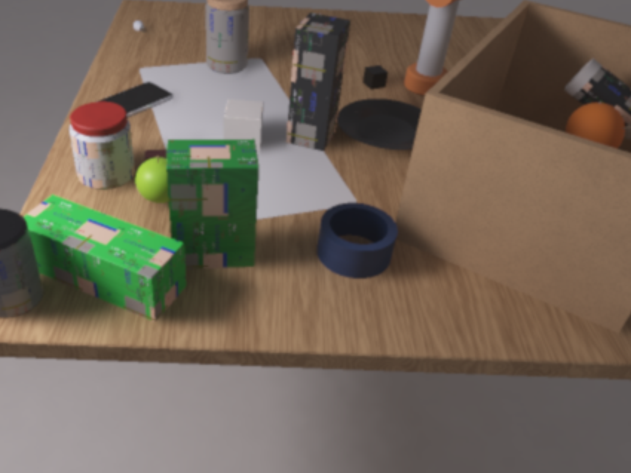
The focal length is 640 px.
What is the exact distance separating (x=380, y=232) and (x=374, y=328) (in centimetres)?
15.4

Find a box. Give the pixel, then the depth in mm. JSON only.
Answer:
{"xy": [107, 257], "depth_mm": 711}

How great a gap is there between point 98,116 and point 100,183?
0.315ft

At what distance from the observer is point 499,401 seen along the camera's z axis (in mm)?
1695

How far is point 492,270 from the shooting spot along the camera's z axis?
0.850 meters

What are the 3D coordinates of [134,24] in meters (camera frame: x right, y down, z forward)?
(-0.388, -0.455, 1.353)

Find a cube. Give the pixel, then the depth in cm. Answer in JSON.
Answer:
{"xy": [244, 120], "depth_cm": 100.6}

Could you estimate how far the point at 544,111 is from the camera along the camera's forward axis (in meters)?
1.112

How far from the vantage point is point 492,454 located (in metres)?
1.569

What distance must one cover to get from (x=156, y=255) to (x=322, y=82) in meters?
0.417

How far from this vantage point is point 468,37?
1.487 meters

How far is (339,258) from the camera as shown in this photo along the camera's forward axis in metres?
0.818

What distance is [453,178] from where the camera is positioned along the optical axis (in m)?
0.807

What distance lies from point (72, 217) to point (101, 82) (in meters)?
0.507

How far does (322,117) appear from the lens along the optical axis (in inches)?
40.27

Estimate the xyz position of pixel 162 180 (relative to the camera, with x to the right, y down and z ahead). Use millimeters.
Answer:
(-211, -78, 873)

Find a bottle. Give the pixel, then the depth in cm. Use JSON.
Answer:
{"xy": [625, 103], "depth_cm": 93.1}
